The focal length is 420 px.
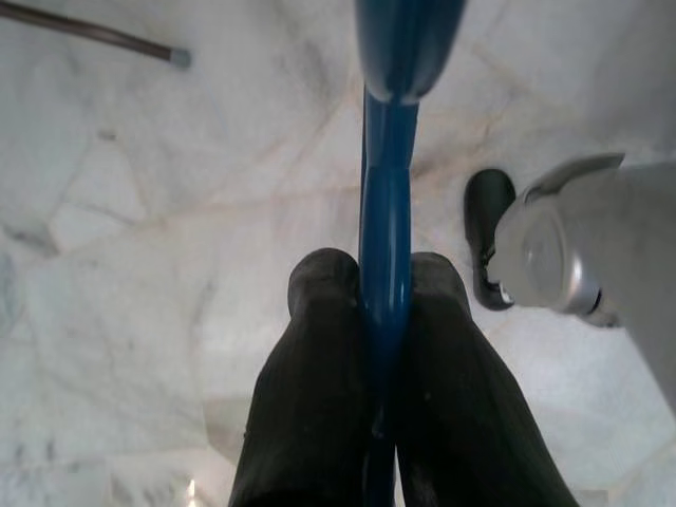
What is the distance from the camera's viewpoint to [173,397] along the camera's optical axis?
0.732 metres

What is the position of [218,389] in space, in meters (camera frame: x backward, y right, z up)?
(-0.708, -0.203, -0.218)

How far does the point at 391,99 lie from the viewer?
7.3 centimetres

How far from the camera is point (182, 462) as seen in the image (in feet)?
2.450

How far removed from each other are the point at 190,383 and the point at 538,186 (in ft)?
2.074

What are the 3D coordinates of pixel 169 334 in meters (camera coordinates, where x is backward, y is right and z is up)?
(-0.720, -0.290, -0.128)

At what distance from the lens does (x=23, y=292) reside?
799mm

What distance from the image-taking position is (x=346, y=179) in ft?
2.005

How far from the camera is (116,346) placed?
750 millimetres

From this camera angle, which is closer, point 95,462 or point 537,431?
point 537,431

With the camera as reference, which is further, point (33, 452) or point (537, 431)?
point (33, 452)

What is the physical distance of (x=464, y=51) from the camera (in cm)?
55.5

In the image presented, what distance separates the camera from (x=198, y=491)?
0.744 m

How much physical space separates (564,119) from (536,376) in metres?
0.356

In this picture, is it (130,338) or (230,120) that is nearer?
(230,120)

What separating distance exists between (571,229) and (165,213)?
611 mm

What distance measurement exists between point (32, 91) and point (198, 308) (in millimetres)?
474
